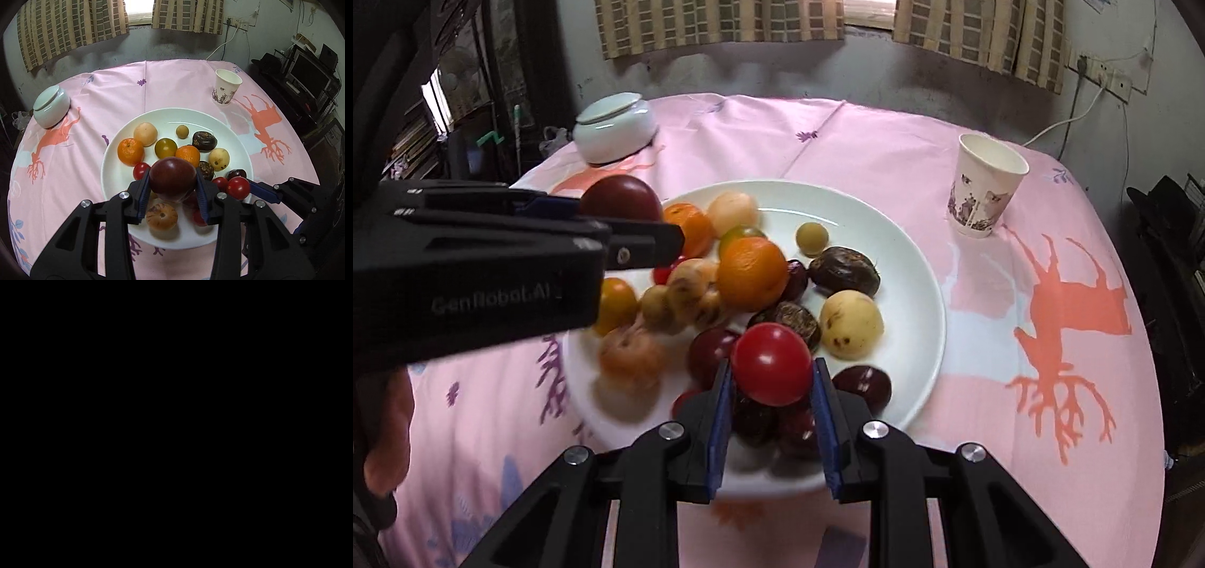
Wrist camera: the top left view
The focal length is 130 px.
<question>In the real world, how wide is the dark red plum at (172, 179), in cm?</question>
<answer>About 3.7 centimetres.</answer>
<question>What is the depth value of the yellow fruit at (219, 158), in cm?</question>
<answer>About 20.4 centimetres.</answer>
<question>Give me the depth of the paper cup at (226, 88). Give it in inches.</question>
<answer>About 11.1 inches.</answer>
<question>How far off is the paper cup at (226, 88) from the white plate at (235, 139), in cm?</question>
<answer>About 12.8 centimetres.</answer>
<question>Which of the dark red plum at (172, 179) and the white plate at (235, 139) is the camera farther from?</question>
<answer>The white plate.</answer>
